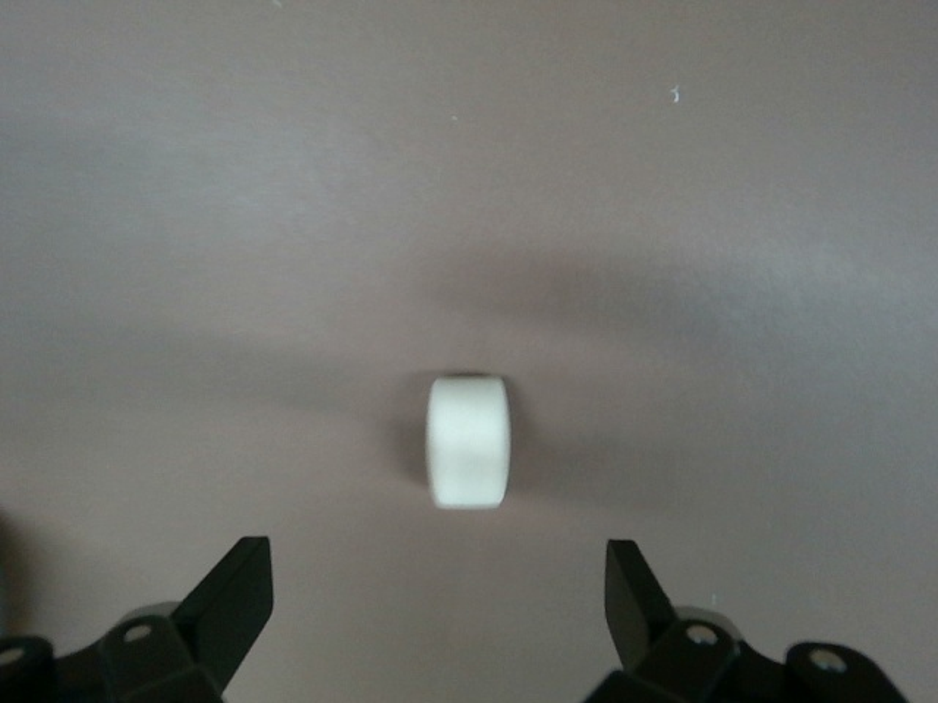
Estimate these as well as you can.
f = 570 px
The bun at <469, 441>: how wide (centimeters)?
3.8 centimeters
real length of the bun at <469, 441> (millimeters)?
62 millimeters
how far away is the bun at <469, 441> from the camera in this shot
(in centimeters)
25.0 centimeters
